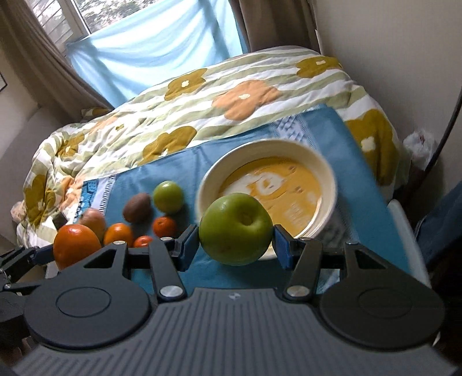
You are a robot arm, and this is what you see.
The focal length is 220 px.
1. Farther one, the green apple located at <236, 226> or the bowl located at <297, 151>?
The bowl, I'd say.
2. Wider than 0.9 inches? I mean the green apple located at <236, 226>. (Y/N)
Y.
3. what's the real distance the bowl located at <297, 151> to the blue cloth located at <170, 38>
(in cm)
approx 148.9 centimeters
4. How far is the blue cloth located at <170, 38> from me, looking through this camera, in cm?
Maybe 130.5 centimeters.
